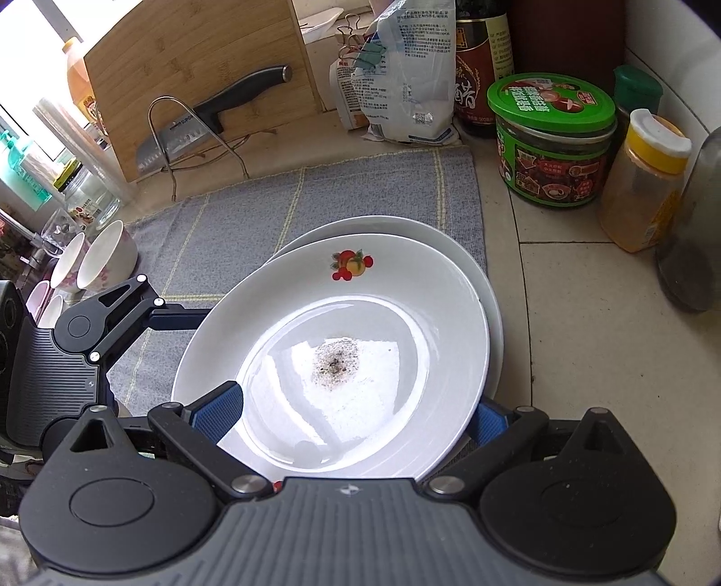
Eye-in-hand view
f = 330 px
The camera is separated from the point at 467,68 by 219mm.
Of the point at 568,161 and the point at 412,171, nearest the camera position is the point at 568,161.
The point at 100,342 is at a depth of 165mm.
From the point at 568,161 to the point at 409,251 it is 135mm.
